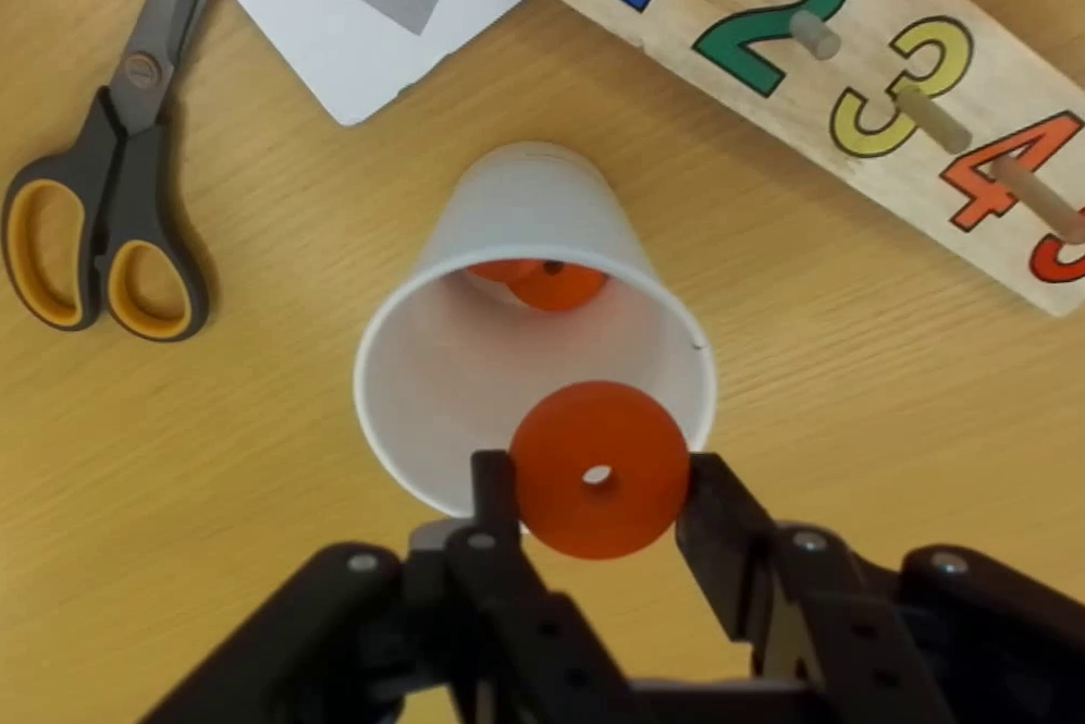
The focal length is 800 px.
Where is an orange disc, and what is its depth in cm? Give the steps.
Location: (598, 426)
Edge pixels: (589, 382), (614, 556)
Apparent span = √((614 − 589)² + (556 − 382)²) = 176 px
True span ≈ 3.6 cm
Depth = focal length × true span / apparent span = 800 × 3.6 / 176 = 16.4 cm
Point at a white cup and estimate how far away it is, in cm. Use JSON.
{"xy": [467, 355], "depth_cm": 25.9}
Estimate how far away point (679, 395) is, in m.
0.203
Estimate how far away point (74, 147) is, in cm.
27.2
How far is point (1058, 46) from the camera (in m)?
0.232
